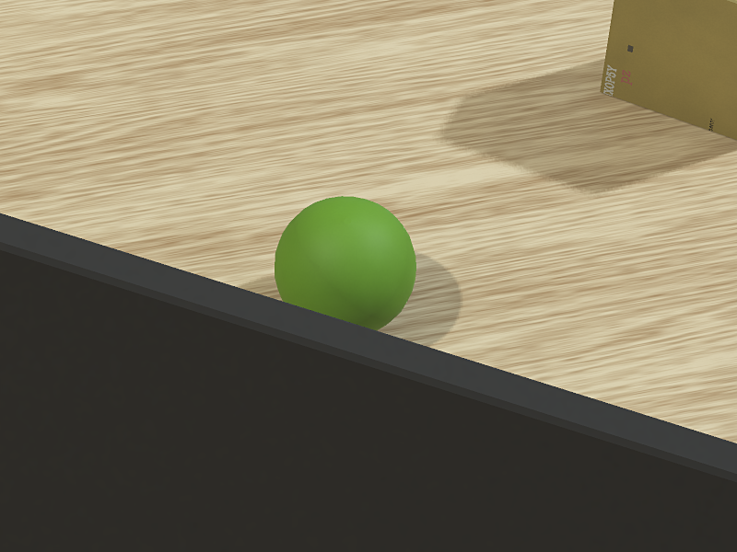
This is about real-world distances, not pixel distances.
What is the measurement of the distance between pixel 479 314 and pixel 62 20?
0.241m

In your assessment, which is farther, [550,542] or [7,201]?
[7,201]

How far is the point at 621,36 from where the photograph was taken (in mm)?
1159

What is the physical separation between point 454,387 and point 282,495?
0.059 meters

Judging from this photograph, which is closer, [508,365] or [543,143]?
[508,365]

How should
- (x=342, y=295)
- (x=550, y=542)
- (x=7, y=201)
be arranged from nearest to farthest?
(x=550, y=542) < (x=342, y=295) < (x=7, y=201)

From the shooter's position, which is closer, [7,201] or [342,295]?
[342,295]

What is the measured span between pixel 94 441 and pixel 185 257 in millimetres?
591

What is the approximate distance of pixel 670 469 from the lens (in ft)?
1.554

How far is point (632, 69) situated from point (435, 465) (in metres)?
0.691

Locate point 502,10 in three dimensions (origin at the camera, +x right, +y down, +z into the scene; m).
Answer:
(0.060, -0.119, 1.219)

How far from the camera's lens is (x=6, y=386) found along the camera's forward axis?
0.529 m

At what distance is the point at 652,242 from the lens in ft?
3.731

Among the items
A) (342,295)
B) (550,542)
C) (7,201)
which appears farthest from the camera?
(7,201)

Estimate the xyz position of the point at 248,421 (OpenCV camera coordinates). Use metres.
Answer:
(-0.022, 0.027, 0.509)

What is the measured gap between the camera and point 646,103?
1182 millimetres

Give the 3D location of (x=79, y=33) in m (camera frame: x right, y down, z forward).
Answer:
(-0.127, -0.107, 1.200)

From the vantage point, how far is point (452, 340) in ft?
3.610

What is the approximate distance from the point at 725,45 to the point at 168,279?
0.678m

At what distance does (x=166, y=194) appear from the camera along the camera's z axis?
1143mm

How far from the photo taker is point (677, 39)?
3.758 feet

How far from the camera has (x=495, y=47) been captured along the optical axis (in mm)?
1205

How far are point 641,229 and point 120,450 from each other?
2.077 ft
